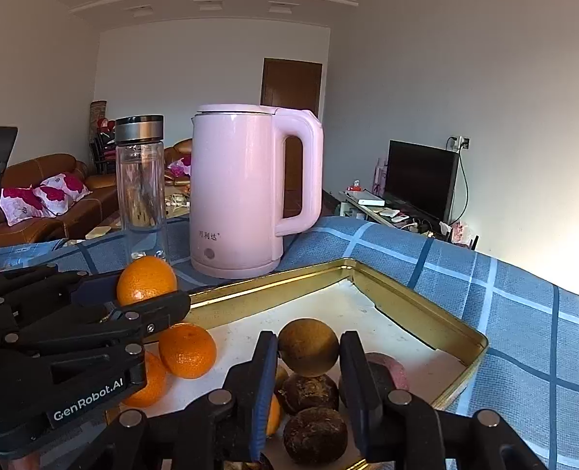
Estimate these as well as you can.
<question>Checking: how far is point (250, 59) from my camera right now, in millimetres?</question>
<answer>roughly 3797 millimetres</answer>
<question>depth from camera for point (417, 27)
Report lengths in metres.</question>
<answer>roughly 1.872 metres</answer>
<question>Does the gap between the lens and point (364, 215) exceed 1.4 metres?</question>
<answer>yep</answer>
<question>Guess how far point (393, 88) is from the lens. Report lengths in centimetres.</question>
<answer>roughly 235.8 centimetres</answer>
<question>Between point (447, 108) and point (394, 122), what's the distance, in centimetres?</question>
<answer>roughly 72.2 centimetres</answer>
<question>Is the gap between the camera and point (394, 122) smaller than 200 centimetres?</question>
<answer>nope</answer>
